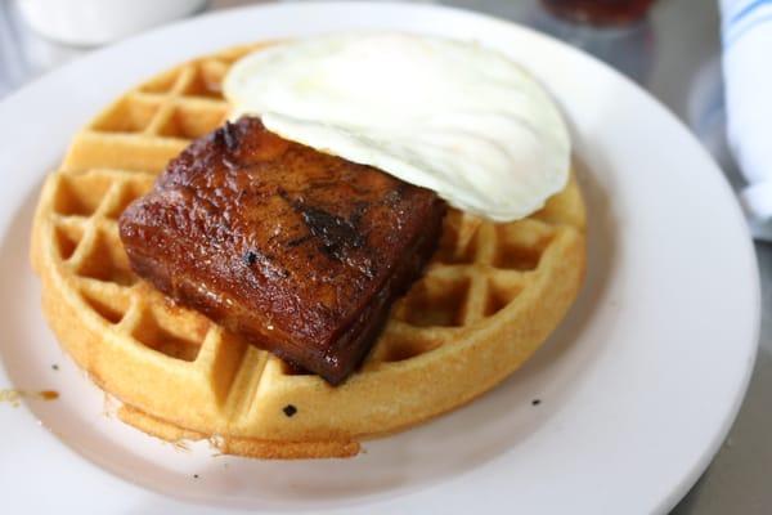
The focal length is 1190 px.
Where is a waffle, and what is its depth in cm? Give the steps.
Position in the image: (247, 380)
Edge pixels: (31, 252), (537, 345)
Span in the image = sqrt((537 - 31)^2 + (345 - 252)^2) = 514 px
Real span: about 16.3 cm
Distance from the camera = focal length * real span / span in the image = 1190 * 16.3 / 514 = 37.7 cm
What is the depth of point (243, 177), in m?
0.373
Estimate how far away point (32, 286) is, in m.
0.411
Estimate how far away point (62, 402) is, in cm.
37.5
